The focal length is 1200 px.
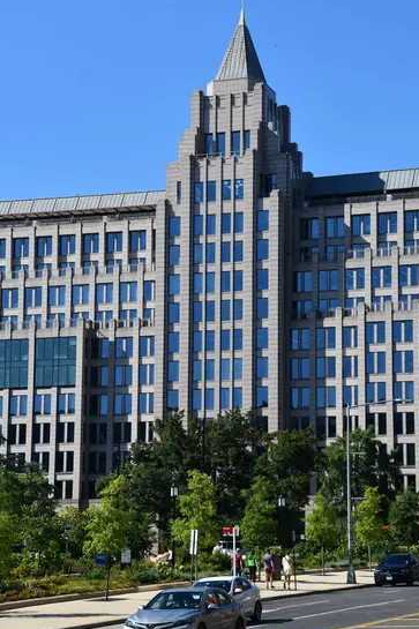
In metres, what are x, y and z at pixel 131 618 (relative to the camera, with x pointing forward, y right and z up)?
(28.35, -1.86, -7.21)

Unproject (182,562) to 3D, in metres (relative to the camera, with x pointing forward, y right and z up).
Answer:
(68.23, -1.52, -14.18)

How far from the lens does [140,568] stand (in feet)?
193

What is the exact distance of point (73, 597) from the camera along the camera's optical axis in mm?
45570

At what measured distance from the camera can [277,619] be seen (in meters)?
37.1

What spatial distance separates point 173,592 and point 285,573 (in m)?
23.3

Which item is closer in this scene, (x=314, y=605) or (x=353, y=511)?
(x=314, y=605)

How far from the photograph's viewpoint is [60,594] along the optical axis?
151 ft

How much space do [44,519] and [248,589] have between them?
22527 millimetres

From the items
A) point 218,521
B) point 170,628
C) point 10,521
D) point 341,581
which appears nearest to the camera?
point 170,628

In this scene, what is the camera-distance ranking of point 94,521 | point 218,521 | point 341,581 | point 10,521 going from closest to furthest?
point 10,521 < point 94,521 < point 341,581 < point 218,521

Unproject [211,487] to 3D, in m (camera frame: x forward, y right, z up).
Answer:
(66.44, 0.13, -9.63)

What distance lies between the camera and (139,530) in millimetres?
64562

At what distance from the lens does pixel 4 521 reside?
39099 mm

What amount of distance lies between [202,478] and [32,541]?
48.6 ft

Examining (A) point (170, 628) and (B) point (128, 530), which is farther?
(B) point (128, 530)

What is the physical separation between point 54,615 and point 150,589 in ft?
41.9

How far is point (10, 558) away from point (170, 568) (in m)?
21.3

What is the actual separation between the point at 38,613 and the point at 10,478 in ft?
127

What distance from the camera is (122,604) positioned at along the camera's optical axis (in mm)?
43816

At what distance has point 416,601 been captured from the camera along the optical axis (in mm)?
42762

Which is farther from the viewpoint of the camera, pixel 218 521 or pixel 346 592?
pixel 218 521

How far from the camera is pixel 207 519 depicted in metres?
61.3
